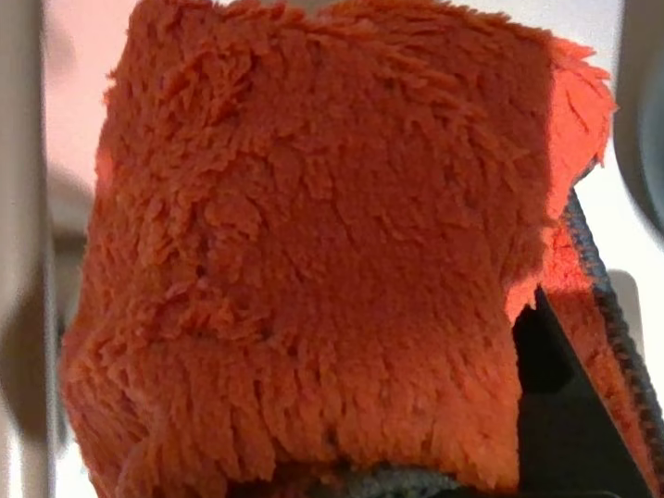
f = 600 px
viewer distance to the spot at [635, 249]:
15.0 centimetres.
the spot at [310, 255] / the spot at [287, 222] distance:
0.5 centimetres.
depth to the spot at [287, 222]:
7.1 centimetres.
more distant: the spot at [646, 197] or the spot at [380, 242]:
The spot at [646, 197].
the spot at [637, 261] depth:
15.0 centimetres.
distance from camera to the spot at [310, 255]:
7.0 centimetres.
